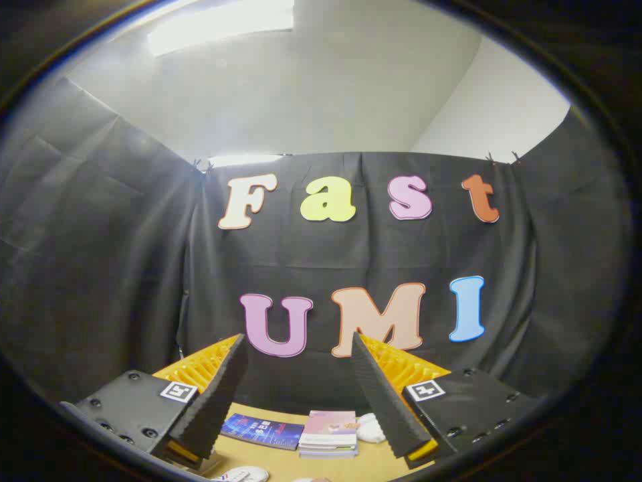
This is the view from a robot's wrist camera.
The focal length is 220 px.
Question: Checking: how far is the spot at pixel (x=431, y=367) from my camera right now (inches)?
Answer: 3.3in

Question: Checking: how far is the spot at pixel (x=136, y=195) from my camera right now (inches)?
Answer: 28.7in

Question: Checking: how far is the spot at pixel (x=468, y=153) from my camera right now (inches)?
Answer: 40.2in

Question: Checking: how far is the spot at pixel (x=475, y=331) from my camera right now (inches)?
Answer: 25.5in

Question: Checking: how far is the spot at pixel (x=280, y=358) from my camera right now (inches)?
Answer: 30.6in

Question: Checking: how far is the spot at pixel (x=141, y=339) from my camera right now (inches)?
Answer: 23.6in

